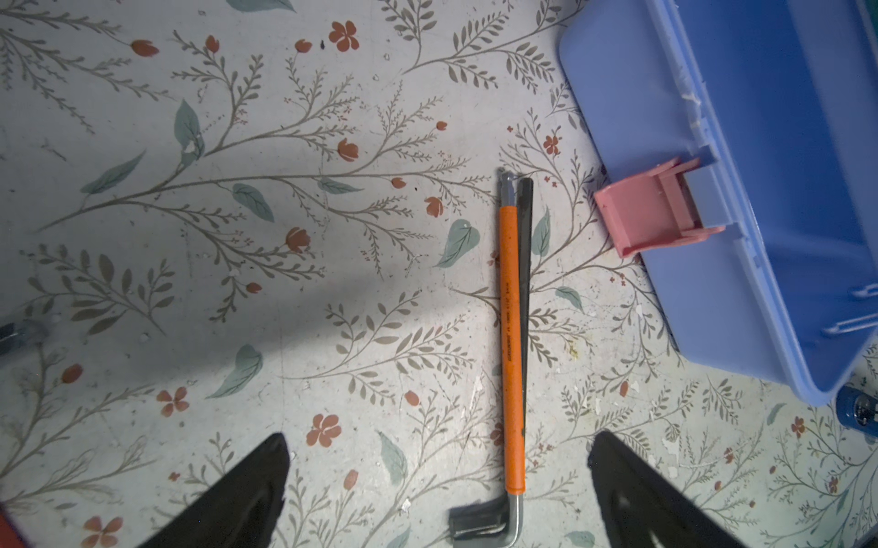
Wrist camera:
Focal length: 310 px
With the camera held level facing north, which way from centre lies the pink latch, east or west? East
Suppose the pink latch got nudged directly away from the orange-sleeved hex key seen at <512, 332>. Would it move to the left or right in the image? Right
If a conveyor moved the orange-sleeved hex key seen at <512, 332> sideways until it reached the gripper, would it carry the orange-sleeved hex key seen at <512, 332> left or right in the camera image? Left
